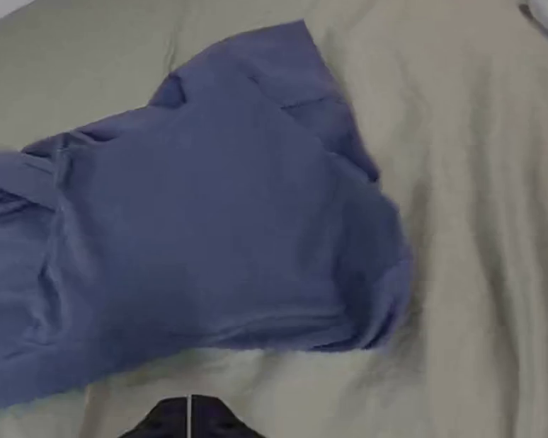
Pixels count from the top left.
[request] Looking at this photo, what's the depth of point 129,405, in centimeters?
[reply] 18.9
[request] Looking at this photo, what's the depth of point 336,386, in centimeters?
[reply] 18.7
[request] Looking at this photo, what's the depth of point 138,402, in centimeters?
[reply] 19.0
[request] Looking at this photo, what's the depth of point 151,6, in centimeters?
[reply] 53.2
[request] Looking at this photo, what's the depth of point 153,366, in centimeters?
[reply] 20.3
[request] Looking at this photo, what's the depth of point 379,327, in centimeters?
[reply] 19.6
